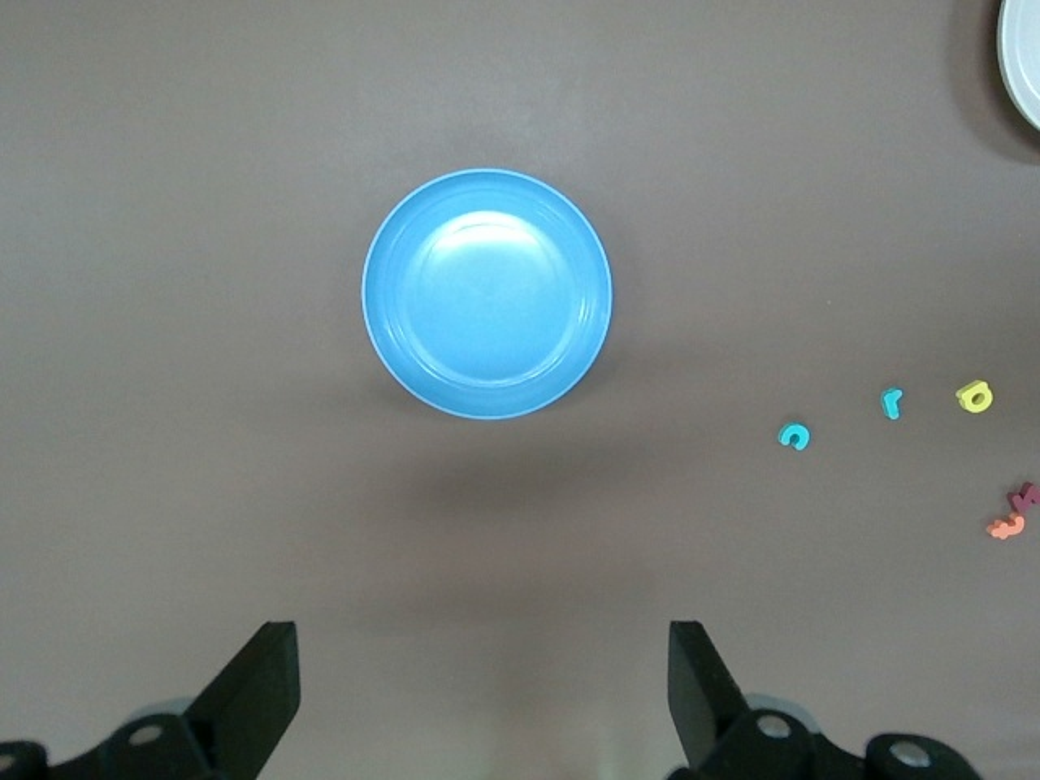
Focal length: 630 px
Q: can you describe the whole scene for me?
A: a shiny blue plate sits on a plain grey-brown surface, with part of a pale plate-like object poking in at the top right corner. a few small letter-like pieces in blue, yellow, orange and dark pink are scattered on the right. two black gripper fingers reach in from the bottom edge.
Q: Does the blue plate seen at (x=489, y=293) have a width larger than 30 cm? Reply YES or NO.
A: NO
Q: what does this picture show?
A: it shows a blue plate on a plain grey-brown surface, with a few small colourful letter-shaped pieces off to the right and black gripper fingers at the bottom.
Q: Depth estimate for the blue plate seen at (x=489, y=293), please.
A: 51.6 cm
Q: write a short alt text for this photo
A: a robot gripper above a grey surface with a blue plate and some small colourful letters.
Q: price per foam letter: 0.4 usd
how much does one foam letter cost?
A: one foam letter costs 0.4 usd.
